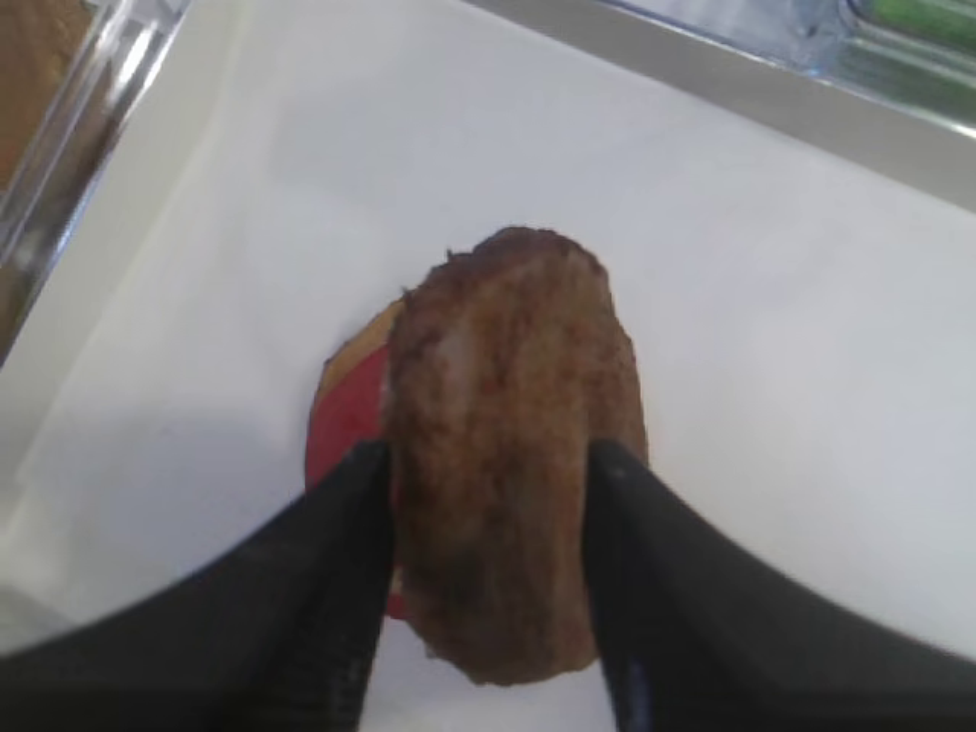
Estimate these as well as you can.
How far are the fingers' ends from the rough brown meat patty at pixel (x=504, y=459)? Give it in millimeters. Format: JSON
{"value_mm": 8}
